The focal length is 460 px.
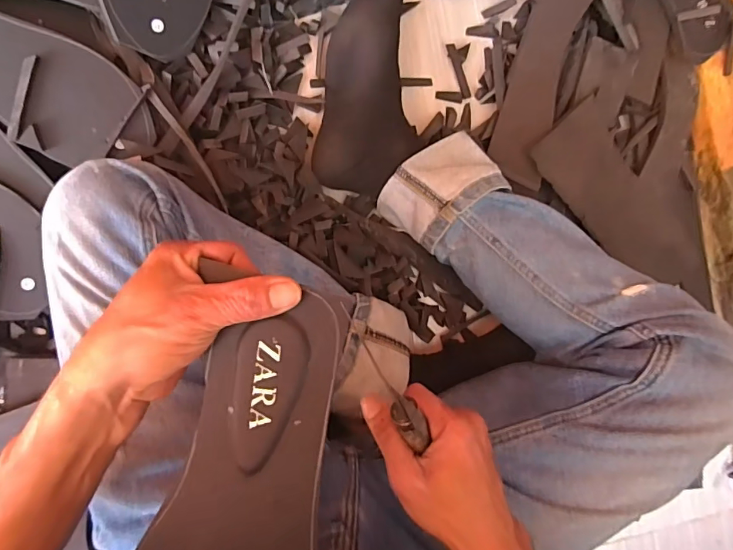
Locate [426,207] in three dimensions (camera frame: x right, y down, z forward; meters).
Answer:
(0.058, -0.069, 0.455)

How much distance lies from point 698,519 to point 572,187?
453 millimetres

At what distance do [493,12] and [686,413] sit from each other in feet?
1.48

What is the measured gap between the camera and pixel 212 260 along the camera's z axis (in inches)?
10.25

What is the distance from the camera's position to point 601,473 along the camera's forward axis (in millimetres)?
406

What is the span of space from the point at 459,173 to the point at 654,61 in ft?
1.01

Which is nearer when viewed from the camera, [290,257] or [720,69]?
[290,257]

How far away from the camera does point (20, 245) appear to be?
40.3 cm

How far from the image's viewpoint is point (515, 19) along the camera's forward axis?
536 mm

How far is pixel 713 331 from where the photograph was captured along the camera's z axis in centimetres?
40.9

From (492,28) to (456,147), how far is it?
17.8 cm

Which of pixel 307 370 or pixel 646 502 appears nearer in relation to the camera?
pixel 307 370

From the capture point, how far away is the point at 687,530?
633 mm

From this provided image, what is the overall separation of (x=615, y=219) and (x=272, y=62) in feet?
1.38

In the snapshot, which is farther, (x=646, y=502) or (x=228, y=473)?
(x=646, y=502)

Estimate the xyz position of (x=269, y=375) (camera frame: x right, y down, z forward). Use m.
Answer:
(-0.054, 0.053, 0.251)

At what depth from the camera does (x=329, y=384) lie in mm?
254

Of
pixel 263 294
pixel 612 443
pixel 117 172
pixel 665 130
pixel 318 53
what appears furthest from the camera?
pixel 665 130

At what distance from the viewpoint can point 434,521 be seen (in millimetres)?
315

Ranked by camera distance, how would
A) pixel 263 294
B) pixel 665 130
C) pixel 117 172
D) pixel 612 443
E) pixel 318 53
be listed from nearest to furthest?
pixel 263 294 < pixel 117 172 < pixel 612 443 < pixel 318 53 < pixel 665 130

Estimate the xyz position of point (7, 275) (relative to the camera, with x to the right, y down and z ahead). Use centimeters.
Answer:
(-33.2, -0.1, 40.2)

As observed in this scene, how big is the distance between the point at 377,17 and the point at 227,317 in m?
0.35

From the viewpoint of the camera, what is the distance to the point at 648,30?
536 mm
